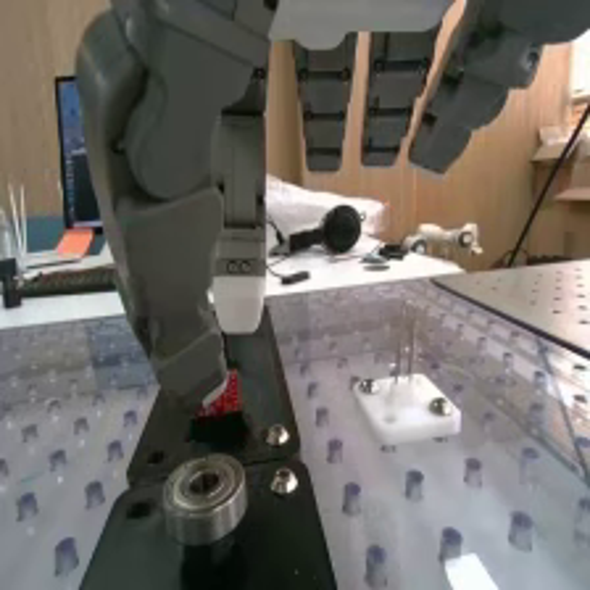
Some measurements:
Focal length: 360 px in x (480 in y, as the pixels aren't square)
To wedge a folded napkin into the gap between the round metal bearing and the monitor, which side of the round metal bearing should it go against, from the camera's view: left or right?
left
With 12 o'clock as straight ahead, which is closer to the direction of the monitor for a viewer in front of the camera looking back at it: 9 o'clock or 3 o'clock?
3 o'clock
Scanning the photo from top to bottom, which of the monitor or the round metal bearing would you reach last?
the round metal bearing
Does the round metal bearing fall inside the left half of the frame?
yes
